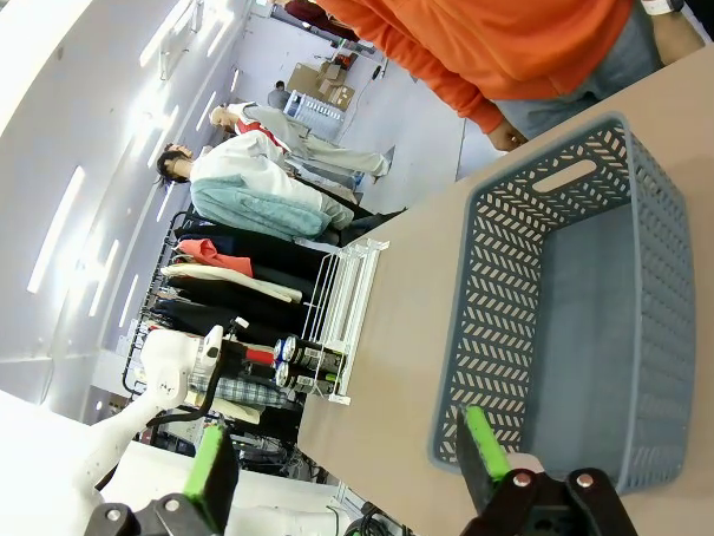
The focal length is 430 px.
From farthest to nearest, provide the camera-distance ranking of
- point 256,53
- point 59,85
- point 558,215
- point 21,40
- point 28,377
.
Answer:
point 256,53
point 28,377
point 59,85
point 21,40
point 558,215

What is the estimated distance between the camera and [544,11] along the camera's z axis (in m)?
0.47

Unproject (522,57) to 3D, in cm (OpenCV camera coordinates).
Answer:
(23.6, -30.2, 53.0)

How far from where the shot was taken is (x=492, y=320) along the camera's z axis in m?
0.45

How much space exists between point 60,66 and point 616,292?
10.592 feet

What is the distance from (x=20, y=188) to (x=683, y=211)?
3.25m

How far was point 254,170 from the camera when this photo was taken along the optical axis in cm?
170.9

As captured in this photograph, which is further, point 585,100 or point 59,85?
point 59,85

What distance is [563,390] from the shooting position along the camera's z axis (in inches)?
16.54

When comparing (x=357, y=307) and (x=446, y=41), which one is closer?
(x=446, y=41)

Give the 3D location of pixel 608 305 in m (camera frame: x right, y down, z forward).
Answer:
(0.267, 0.038, 0.398)

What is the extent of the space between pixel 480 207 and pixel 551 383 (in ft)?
0.71

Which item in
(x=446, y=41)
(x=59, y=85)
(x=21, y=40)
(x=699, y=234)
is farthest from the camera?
(x=59, y=85)

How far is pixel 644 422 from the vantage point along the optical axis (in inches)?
8.72

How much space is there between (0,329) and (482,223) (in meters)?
3.34

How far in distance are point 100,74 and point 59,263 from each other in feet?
5.20

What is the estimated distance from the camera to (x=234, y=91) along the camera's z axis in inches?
216.45

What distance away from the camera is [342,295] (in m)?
1.21

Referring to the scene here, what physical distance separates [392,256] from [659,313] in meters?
0.77

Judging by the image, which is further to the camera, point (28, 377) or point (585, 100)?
point (28, 377)

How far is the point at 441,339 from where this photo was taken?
27.28 inches

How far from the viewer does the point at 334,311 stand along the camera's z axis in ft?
4.00

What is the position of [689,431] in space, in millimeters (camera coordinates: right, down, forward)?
(280, 135, 261)
